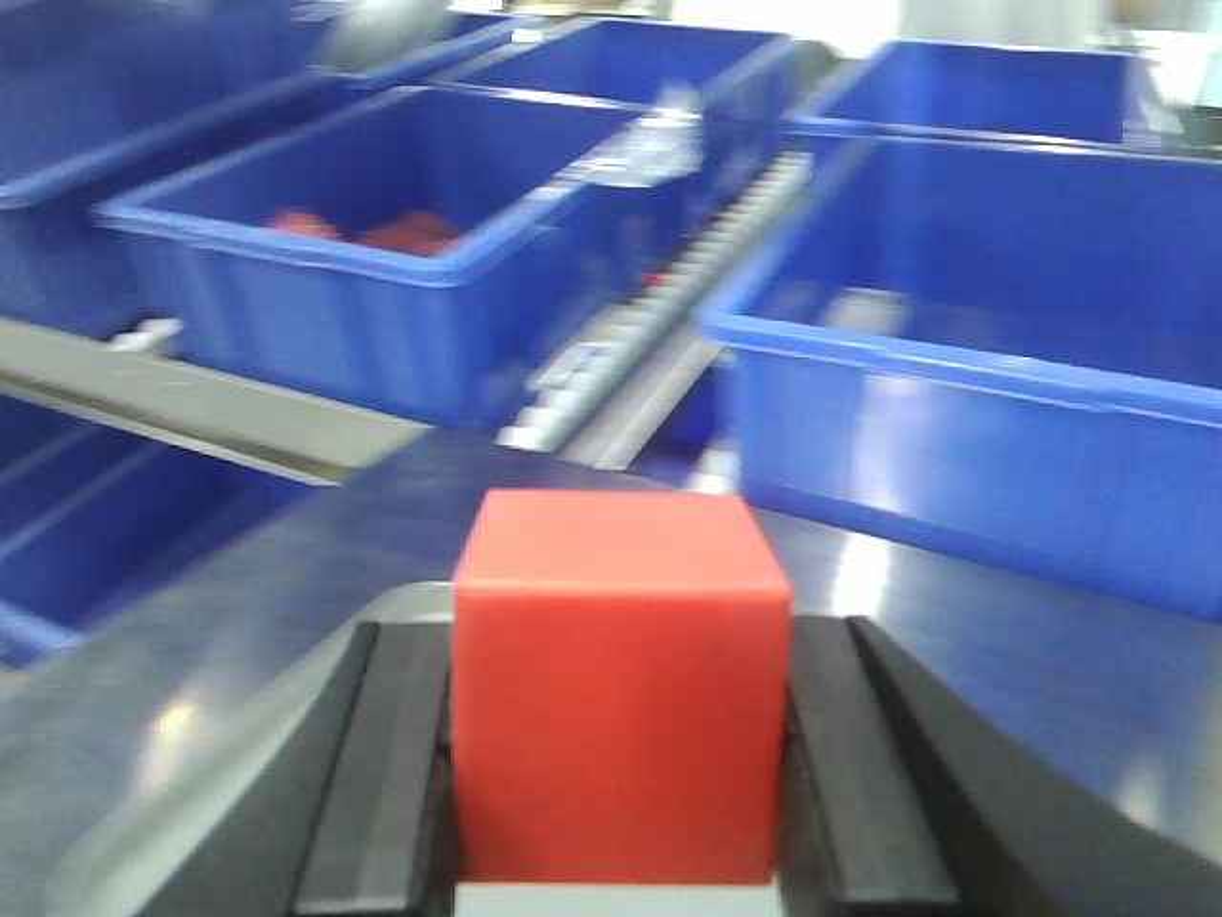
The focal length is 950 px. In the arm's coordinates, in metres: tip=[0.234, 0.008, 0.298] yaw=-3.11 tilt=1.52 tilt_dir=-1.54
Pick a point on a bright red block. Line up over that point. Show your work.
Bright red block: pixel (617, 686)
Where the gripper would land: (606, 665)
Error right in the image: about 0.000 m
Error up in the image: about -0.020 m
Image right, in the arm's axes = (cos(yaw), sin(yaw)) = (cos(-3.11), sin(-3.11)) = (-1.000, -0.032)
Image up, in the arm's axes = (-sin(yaw), cos(yaw)) = (0.032, -1.000)
Move = error right * image right + error up * image up = 0.000 * (-1.000, -0.032) + (-0.020) * (0.032, -1.000) = (-0.001, 0.020) m
Target = tip + move = (0.234, 0.008) + (-0.001, 0.020) = (0.233, 0.028) m
Distance to move = sqrt((-0.001)^2 + 0.020^2) = 0.02002 m
Lined up before moving (within 0.02 m)? 0.02002 >= 0.02, so no
